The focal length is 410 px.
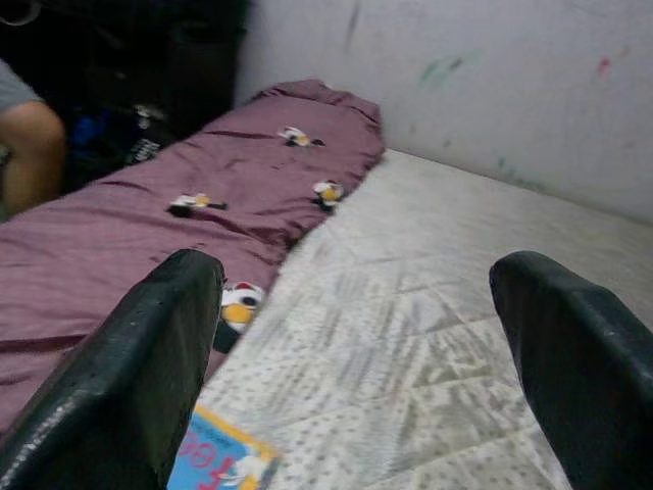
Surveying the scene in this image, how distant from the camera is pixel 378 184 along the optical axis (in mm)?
1131

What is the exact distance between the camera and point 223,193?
34.65 inches

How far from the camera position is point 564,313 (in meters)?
0.074

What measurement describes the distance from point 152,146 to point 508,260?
1.307m

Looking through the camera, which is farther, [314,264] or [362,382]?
[314,264]

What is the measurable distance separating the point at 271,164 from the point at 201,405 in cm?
65.7

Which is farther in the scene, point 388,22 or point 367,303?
point 388,22

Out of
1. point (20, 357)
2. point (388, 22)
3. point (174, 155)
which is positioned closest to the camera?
point (20, 357)

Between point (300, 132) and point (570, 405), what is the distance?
1.207 metres

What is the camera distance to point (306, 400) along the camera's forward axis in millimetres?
517

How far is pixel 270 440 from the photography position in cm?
46.7

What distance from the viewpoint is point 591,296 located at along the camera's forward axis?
0.073m

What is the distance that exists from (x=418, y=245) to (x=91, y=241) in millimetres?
619

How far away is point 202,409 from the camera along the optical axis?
470mm

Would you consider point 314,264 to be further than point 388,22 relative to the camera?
No

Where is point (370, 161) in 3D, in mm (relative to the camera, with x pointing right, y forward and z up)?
(130, 1190, 224)

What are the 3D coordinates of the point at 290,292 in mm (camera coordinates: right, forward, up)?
(-58, 688, -86)

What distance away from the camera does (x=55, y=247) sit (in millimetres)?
646

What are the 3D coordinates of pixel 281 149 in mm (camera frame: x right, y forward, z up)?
(-120, 1123, 244)

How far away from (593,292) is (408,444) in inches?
18.90

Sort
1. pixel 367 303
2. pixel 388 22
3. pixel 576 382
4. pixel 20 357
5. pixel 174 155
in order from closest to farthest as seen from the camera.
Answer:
pixel 576 382
pixel 20 357
pixel 367 303
pixel 174 155
pixel 388 22

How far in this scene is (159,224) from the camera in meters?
0.750
